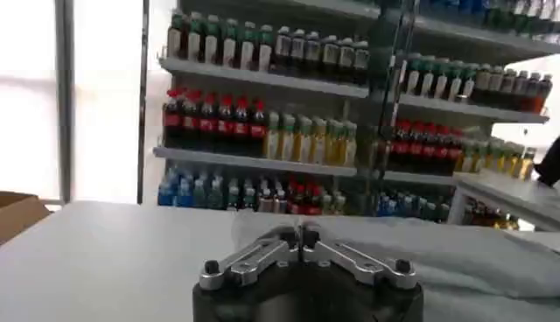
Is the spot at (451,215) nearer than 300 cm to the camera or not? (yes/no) yes
